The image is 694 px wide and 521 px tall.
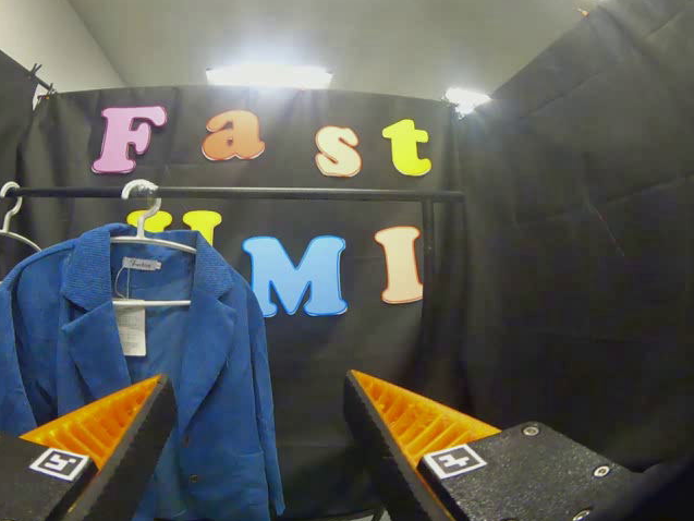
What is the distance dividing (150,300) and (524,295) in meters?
0.94

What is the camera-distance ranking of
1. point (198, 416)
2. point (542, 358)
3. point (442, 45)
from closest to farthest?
point (198, 416) → point (542, 358) → point (442, 45)

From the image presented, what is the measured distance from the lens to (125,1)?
1494mm

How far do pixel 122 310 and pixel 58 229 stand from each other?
84.2 centimetres

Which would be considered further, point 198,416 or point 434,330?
point 434,330

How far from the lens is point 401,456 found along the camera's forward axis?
0.10 meters

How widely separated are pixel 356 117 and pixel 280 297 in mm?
849

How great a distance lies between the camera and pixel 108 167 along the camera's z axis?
98.5cm

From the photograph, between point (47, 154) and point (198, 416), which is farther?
point (47, 154)

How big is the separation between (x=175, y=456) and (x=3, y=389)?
0.27 metres

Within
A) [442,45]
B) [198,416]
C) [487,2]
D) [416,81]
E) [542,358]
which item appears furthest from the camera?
[416,81]

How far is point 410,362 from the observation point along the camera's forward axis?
1.17 metres

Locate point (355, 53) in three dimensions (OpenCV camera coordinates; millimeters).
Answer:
(194, -2088, 2677)

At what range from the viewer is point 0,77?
0.61m

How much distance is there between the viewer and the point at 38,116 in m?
0.86

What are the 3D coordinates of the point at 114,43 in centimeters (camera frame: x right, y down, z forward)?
(-187.0, -210.6, 192.7)

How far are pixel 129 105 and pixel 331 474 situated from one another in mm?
1747

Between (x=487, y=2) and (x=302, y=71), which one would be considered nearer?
(x=487, y=2)

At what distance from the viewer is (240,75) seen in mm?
2759

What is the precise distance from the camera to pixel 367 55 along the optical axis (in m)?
2.69

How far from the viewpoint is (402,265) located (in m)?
1.22

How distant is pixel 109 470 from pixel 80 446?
18 millimetres

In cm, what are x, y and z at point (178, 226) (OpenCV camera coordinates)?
(-54.7, -12.1, 103.9)
